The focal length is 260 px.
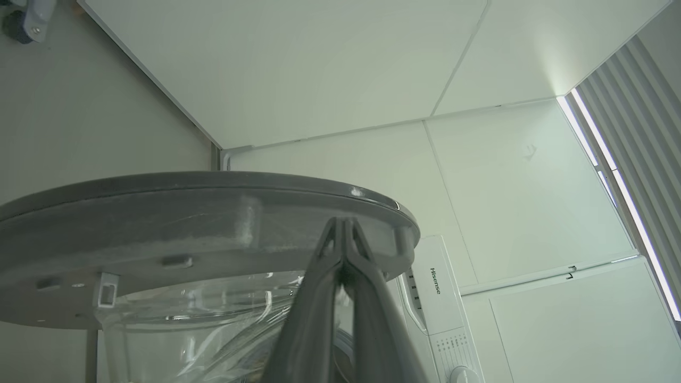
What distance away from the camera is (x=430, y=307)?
491 mm

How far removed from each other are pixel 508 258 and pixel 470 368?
626 millimetres

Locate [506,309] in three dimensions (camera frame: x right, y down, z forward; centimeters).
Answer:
(57.9, 43.4, 88.8)

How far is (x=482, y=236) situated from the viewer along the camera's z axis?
97.1 centimetres

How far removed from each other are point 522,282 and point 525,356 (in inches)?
9.36

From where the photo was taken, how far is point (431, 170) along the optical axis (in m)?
1.073

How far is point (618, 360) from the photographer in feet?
2.657

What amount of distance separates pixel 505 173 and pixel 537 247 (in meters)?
0.302

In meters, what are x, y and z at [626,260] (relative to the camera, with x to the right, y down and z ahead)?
(1.060, 0.280, 0.908)

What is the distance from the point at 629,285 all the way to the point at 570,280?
22.4cm

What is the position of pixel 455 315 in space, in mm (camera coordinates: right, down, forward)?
(216, 245, 483)

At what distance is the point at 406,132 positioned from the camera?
113.9cm

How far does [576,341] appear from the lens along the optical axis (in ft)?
2.748

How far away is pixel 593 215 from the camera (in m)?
0.965

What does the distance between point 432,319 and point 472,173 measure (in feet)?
2.446

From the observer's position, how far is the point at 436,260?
1.713ft

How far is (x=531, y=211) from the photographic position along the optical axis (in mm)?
989

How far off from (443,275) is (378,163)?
25.45 inches
